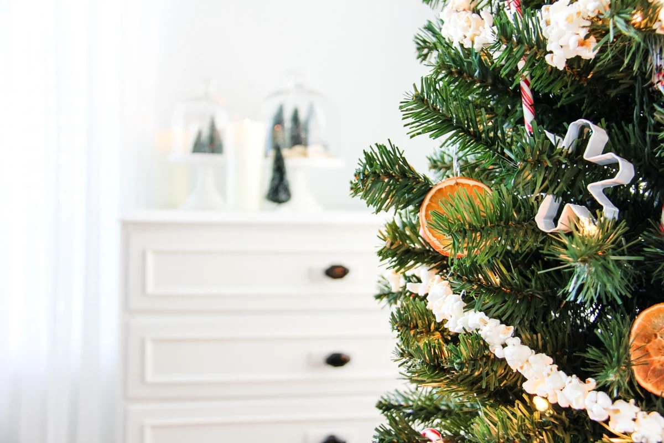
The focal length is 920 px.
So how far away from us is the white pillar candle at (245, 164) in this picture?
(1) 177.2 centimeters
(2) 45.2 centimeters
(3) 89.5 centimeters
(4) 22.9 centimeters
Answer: (1) 177.2 centimeters
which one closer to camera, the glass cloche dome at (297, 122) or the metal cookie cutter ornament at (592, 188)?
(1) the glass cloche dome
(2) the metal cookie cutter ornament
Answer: (2) the metal cookie cutter ornament
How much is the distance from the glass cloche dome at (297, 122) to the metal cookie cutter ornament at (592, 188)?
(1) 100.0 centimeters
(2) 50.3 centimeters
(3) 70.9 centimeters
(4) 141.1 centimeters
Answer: (1) 100.0 centimeters
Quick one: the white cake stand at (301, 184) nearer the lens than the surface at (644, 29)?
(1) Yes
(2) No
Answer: (2) No
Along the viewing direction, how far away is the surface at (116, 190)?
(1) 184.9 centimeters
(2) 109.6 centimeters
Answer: (1) 184.9 centimeters
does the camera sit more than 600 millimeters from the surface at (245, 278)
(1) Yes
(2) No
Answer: (1) Yes
